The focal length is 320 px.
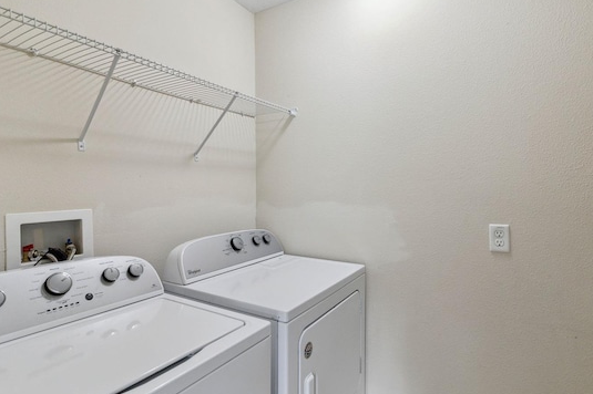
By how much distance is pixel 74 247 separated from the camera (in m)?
1.27

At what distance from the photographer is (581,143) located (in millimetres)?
1241

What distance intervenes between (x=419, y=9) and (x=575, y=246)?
50.5 inches

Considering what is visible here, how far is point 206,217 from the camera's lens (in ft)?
6.07

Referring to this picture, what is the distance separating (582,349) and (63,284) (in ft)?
6.38

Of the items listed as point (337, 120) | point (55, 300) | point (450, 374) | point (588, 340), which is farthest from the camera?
point (337, 120)

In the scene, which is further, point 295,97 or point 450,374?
point 295,97

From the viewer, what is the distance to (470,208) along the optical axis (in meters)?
1.46

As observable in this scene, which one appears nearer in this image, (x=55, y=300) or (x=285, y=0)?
(x=55, y=300)

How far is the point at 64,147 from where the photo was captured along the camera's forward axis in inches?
49.7

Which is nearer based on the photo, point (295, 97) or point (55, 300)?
point (55, 300)

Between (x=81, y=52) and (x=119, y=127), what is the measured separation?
32cm

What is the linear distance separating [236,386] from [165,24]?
5.47ft

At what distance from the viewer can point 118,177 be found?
1435 millimetres

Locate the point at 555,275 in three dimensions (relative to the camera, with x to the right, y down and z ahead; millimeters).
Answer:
(1067, 321, 1296)

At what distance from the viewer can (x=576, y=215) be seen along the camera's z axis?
1.25 meters

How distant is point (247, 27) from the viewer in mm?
2123

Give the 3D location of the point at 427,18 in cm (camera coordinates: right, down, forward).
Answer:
(65, -89, 155)

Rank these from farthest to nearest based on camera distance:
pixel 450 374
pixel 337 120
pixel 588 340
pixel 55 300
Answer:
pixel 337 120 → pixel 450 374 → pixel 588 340 → pixel 55 300

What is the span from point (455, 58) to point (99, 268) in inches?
69.5

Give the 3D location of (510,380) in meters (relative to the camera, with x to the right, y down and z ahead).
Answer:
(0.94, 0.81, 1.39)

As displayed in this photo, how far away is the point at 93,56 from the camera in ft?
4.28

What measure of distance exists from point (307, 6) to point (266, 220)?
1.37 m
